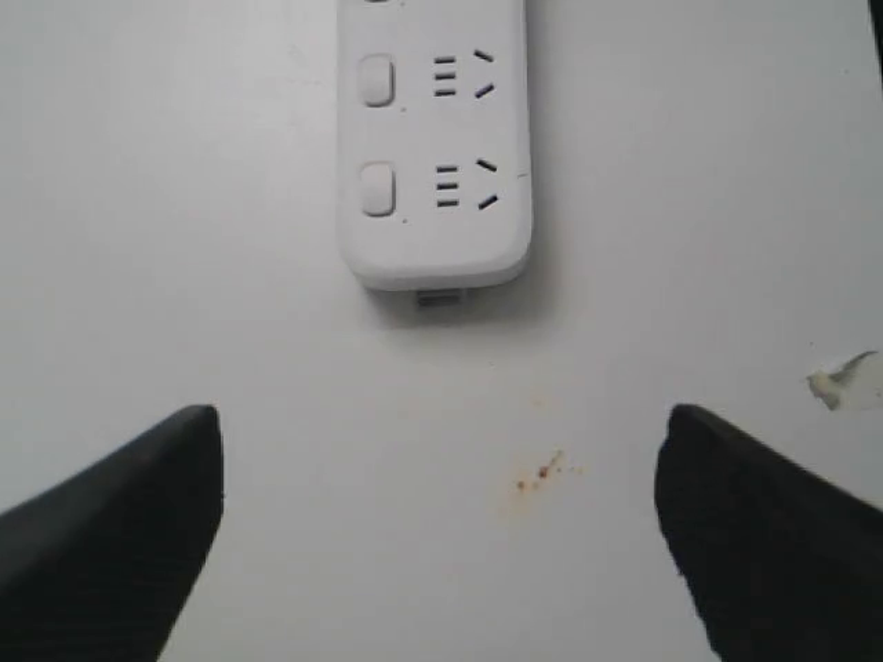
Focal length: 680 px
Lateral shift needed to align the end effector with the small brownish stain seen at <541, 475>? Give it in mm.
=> right 36 mm
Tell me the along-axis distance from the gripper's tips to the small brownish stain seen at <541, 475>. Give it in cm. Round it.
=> 11 cm
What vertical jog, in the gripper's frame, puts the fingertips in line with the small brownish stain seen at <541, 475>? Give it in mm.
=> down 78 mm
